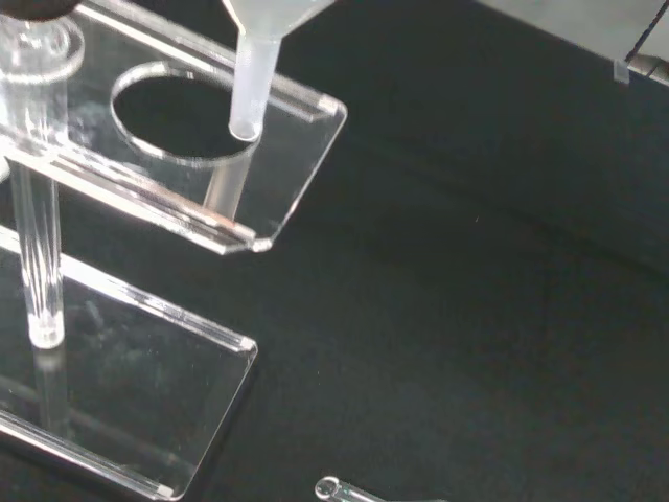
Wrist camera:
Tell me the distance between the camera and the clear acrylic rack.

About 33.4 centimeters.

